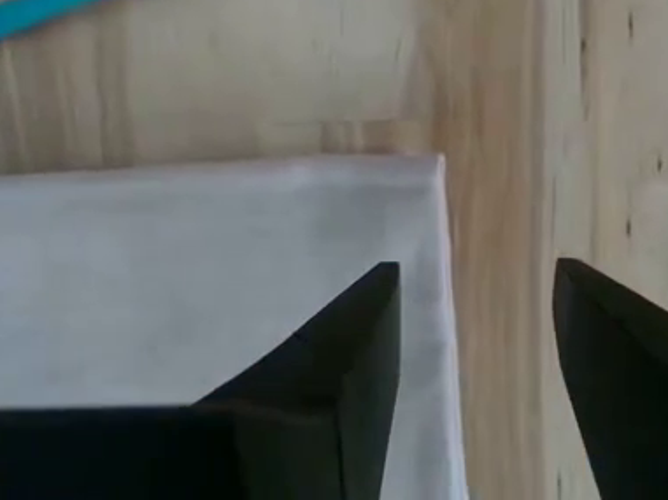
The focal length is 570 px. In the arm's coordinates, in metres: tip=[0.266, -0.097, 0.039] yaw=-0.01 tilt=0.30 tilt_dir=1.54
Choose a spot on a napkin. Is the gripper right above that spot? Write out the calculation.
Napkin: pixel (114, 290)
Spot straight below the gripper: (455, 242)
Error right in the picture ≈ -0.096 m
Error up in the picture ≈ -0.013 m
Picture right, in the arm's axes = (cos(yaw), sin(yaw)) = (cos(-0.01), sin(-0.01)) = (1.000, -0.010)
Picture up, in the arm's axes = (-sin(yaw), cos(yaw)) = (0.010, 1.000)
Move = error right × picture right + error up × picture up = -0.096 × (1.000, -0.010) + (-0.013) × (0.010, 1.000) = (-0.096, -0.012) m
New position = tip + move = (0.266, -0.097) + (-0.096, -0.012) = (0.170, -0.109) m
Distance to move = √((-0.096)² + (-0.012)²) = 0.097 m
Lined up (within 0.02 m)? 0.097 ≥ 0.02, so no
